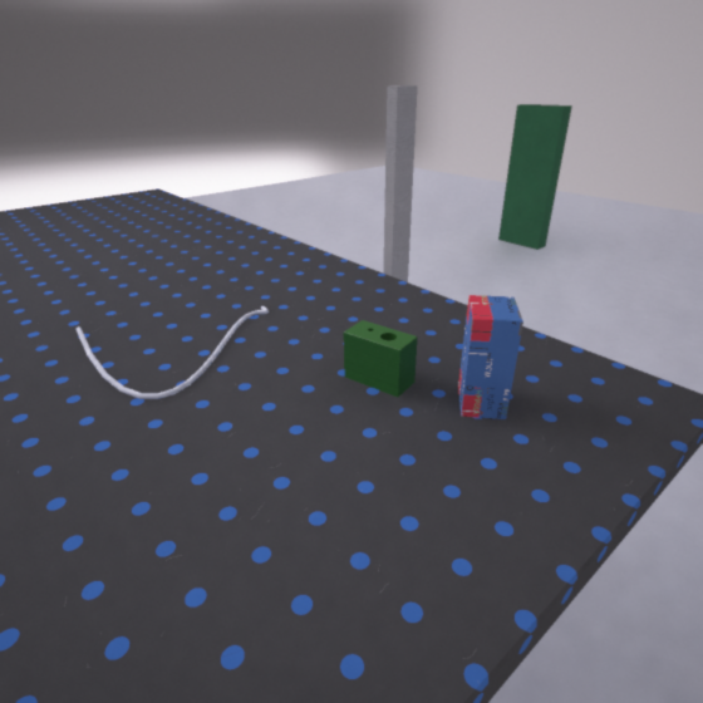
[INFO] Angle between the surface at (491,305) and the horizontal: 0 deg
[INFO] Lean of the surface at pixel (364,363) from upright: 0 deg
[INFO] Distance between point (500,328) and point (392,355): 9.7cm
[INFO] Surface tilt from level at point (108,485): 0 deg
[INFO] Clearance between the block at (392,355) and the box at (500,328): 4.1cm
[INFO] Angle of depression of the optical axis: 30 deg
